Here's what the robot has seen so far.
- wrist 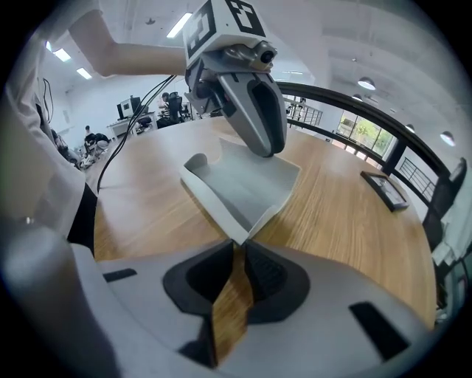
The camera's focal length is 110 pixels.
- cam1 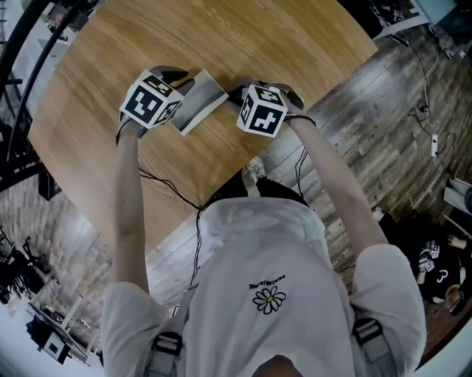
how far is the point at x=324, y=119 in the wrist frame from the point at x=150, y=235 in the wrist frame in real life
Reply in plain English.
Roughly 315.5 in in a straight line.

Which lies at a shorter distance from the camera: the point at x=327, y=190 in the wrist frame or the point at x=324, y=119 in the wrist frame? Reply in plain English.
The point at x=327, y=190 in the wrist frame is closer to the camera.

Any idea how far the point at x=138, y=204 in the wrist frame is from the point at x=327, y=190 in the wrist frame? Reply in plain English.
I get 13.1 in.

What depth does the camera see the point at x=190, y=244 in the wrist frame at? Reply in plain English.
Somewhere near 4.6 in.

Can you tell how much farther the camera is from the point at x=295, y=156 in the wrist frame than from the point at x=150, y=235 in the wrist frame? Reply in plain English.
My estimate is 6.7 in.

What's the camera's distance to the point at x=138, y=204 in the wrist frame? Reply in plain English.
Looks like 5.5 in.

